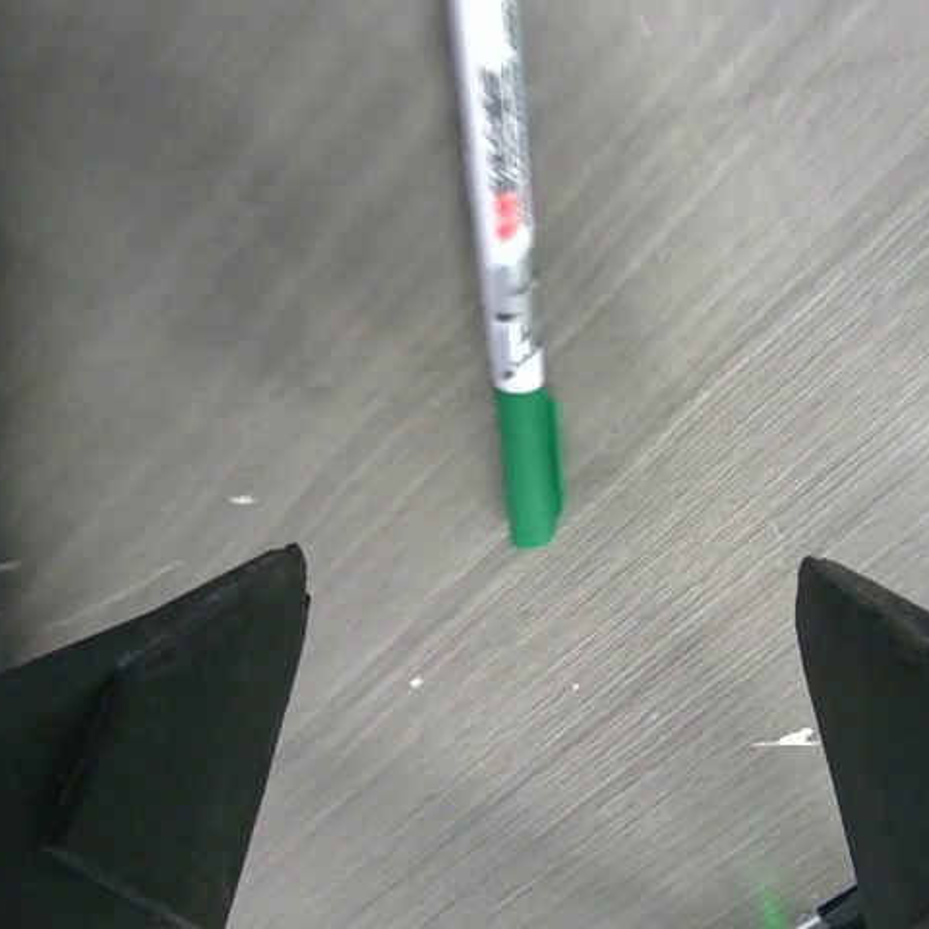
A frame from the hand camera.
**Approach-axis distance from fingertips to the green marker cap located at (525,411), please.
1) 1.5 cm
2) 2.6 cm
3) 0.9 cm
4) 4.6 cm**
4

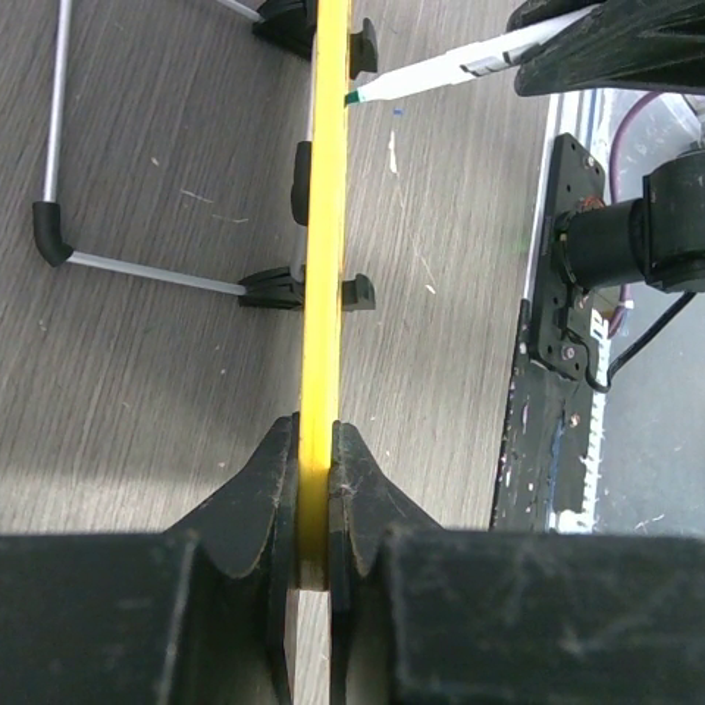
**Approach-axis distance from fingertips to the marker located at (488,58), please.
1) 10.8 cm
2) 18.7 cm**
1

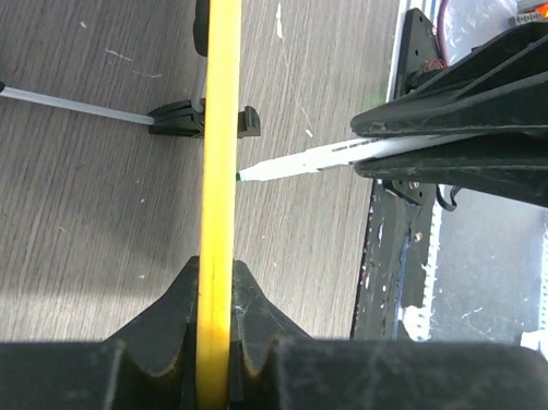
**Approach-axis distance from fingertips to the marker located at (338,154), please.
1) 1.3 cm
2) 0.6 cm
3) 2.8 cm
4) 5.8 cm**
4

